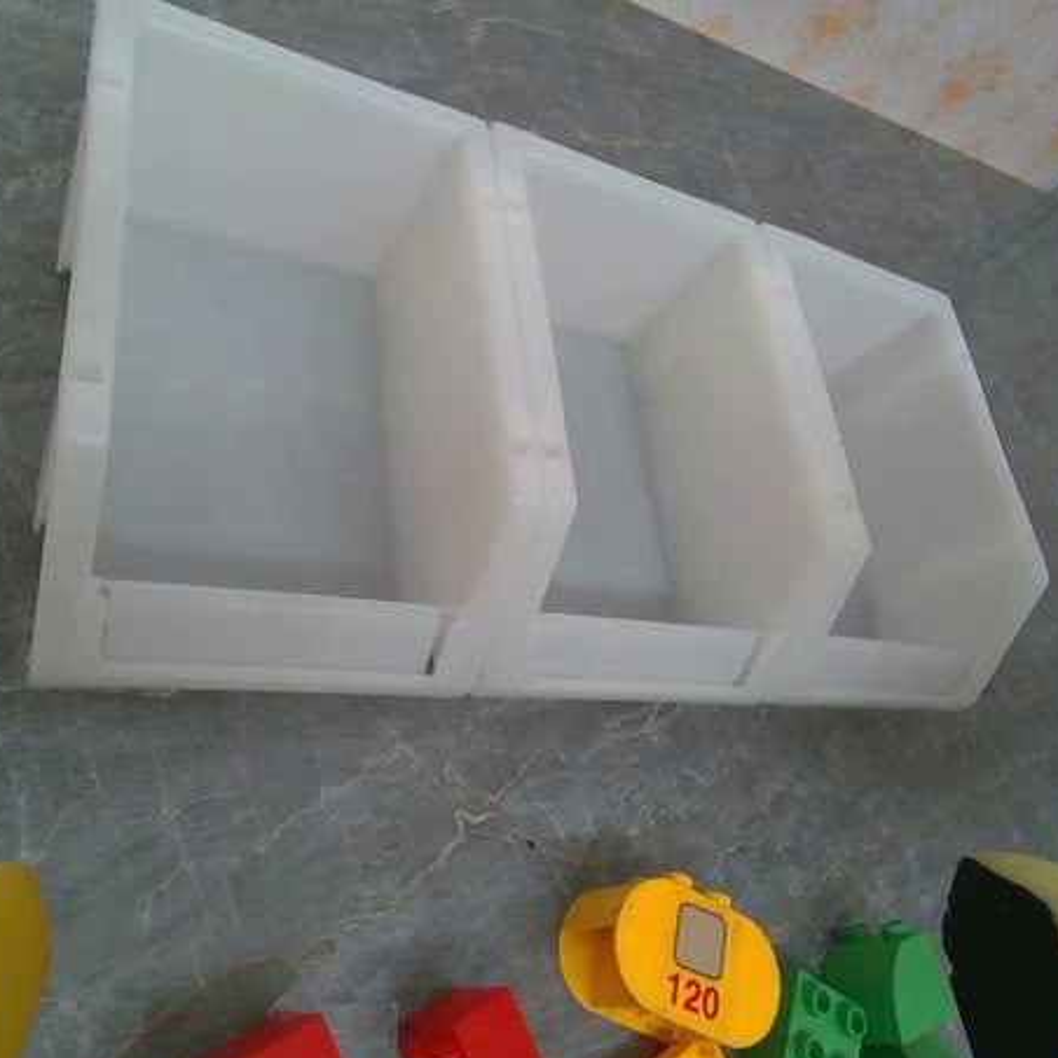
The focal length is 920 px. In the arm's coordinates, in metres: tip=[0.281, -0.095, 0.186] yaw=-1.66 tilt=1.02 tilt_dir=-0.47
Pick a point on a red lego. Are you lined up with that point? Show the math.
Red lego: at (471, 1042)
Spot straight below the gripper: (135, 976)
Offset right in the image ≈ 0.079 m
Offset up in the image ≈ -0.015 m
Image right, in the arm's axes = (cos(yaw), sin(yaw)) = (cos(-1.66), sin(-1.66)) = (-0.089, -0.996)
Image up, in the arm's axes = (-sin(yaw), cos(yaw)) = (0.996, -0.089)
Move = offset right · image right + offset up · image up = 0.079 · (-0.089, -0.996) + (-0.015) · (0.996, -0.089) = (-0.022, -0.077) m
Target = tip + move = (0.281, -0.095) + (-0.022, -0.077) = (0.259, -0.172) m
Distance to move = √((-0.022)² + (-0.077)²) = 0.080 m
Lined up (within 0.02 m)? 0.080 ≥ 0.02, so no
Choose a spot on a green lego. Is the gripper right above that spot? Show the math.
Green lego: at (888, 970)
Spot straight below the gripper: (135, 976)
Offset right in the image ≈ 0.241 m
Offset up in the image ≈ 0.004 m
Image right, in the arm's axes = (cos(yaw), sin(yaw)) = (cos(-1.66), sin(-1.66)) = (-0.089, -0.996)
Image up, in the arm's axes = (-sin(yaw), cos(yaw)) = (0.996, -0.089)
Move = offset right · image right + offset up · image up = 0.241 · (-0.089, -0.996) + 0.004 · (0.996, -0.089) = (-0.017, -0.240) m
Target = tip + move = (0.281, -0.095) + (-0.017, -0.240) = (0.264, -0.335) m
Distance to move = √((-0.017)² + (-0.240)²) = 0.241 m
Lined up (within 0.02 m)? 0.241 ≥ 0.02, so no
